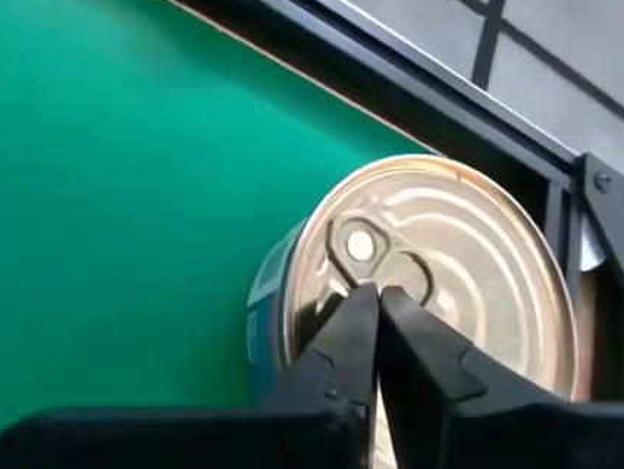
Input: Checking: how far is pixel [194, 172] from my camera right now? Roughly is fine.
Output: 6 in.
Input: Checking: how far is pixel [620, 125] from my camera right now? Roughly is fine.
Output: 70 in.
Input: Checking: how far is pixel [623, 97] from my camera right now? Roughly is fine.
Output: 72 in.
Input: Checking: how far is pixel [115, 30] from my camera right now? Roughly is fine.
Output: 6 in.
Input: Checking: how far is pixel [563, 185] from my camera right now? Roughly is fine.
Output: 8 in.
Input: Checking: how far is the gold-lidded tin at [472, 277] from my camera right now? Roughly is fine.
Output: 5 in.
